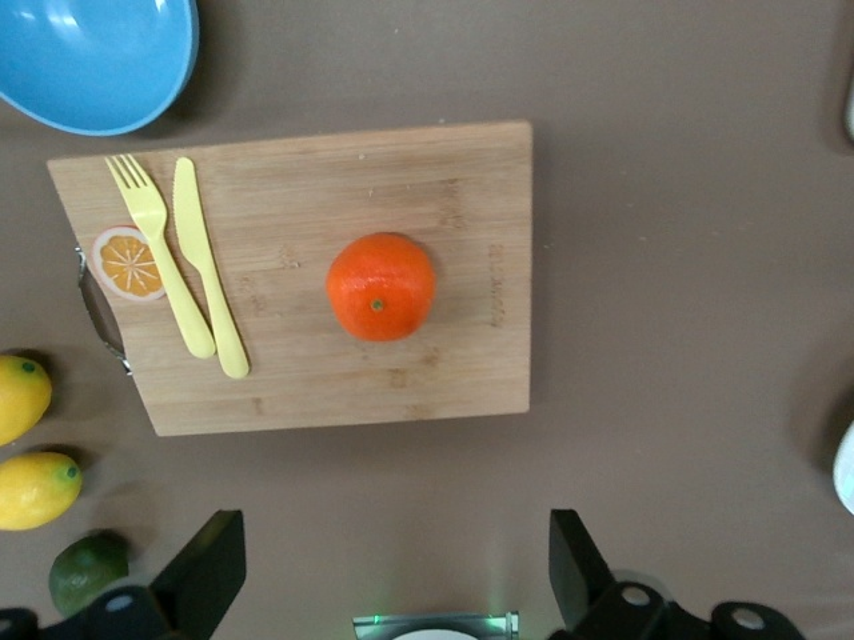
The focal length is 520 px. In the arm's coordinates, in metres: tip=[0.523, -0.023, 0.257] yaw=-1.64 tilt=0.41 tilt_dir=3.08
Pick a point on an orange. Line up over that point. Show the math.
Orange: pixel (380, 280)
Going straight down, the gripper lands at: (412, 277)
Error right in the picture ≈ -0.020 m
Error up in the picture ≈ 0.001 m
Picture right, in the arm's axes = (cos(yaw), sin(yaw)) = (cos(-1.64), sin(-1.64)) = (-0.069, -0.998)
Picture up, in the arm's axes = (-sin(yaw), cos(yaw)) = (0.998, -0.069)
Move = error right × picture right + error up × picture up = -0.020 × (-0.069, -0.998) + 0.001 × (0.998, -0.069) = (0.002, 0.020) m
Goal = tip + move = (0.523, -0.023) + (0.002, 0.020) = (0.525, -0.003) m
Length of the move = √(0.002² + 0.020²) = 0.02010 m
Lined up before moving (within 0.02 m)? 0.02010 ≥ 0.02, so no
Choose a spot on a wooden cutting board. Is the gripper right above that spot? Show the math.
Wooden cutting board: pixel (286, 203)
Going straight down, the gripper lands at: (412, 277)
Error right in the picture ≈ -0.089 m
Error up in the picture ≈ 0.037 m
Picture right, in the arm's axes = (cos(yaw), sin(yaw)) = (cos(-1.64), sin(-1.64)) = (-0.069, -0.998)
Picture up, in the arm's axes = (-sin(yaw), cos(yaw)) = (0.998, -0.069)
Move = error right × picture right + error up × picture up = -0.089 × (-0.069, -0.998) + 0.037 × (0.998, -0.069) = (0.043, 0.086) m
Goal = tip + move = (0.523, -0.023) + (0.043, 0.086) = (0.566, 0.063) m
Length of the move = √(0.043² + 0.086²) = 0.096 m
Lined up (within 0.02 m)? 0.096 ≥ 0.02, so no
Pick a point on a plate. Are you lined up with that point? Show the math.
Plate: pixel (90, 67)
Going straight down, the gripper lands at: (412, 277)
Error right in the picture ≈ -0.199 m
Error up in the picture ≈ 0.126 m
Picture right, in the arm's axes = (cos(yaw), sin(yaw)) = (cos(-1.64), sin(-1.64)) = (-0.069, -0.998)
Picture up, in the arm's axes = (-sin(yaw), cos(yaw)) = (0.998, -0.069)
Move = error right × picture right + error up × picture up = -0.199 × (-0.069, -0.998) + 0.126 × (0.998, -0.069) = (0.139, 0.190) m
Goal = tip + move = (0.523, -0.023) + (0.139, 0.190) = (0.662, 0.167) m
Length of the move = √(0.139² + 0.190²) = 0.235 m
Lined up (within 0.02 m)? 0.235 ≥ 0.02, so no
